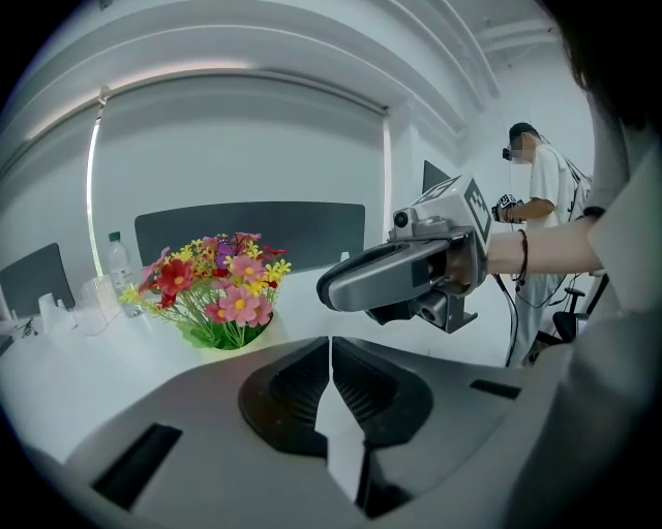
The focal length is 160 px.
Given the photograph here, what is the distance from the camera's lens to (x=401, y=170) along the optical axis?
907 mm

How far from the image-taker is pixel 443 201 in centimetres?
11.6

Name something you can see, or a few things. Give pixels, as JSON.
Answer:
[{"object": "flowers", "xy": [212, 288]}]

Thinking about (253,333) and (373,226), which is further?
(373,226)

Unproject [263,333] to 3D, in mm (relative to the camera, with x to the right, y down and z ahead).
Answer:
(-78, 80, 160)

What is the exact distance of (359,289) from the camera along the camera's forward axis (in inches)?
3.59

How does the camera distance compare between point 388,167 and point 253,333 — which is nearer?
point 253,333

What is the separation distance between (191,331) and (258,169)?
720mm

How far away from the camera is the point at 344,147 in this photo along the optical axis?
0.79 m

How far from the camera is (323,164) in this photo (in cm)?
75.6

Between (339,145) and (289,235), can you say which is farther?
(339,145)

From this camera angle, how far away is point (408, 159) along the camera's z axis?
855 millimetres

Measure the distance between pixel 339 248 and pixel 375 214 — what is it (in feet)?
1.81

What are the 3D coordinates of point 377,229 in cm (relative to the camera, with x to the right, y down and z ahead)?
(31.2, -23.1, 104.5)

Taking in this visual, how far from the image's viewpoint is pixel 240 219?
421mm

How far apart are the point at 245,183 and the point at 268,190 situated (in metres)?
0.11

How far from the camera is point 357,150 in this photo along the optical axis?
83.5cm

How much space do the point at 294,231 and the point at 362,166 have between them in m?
0.70
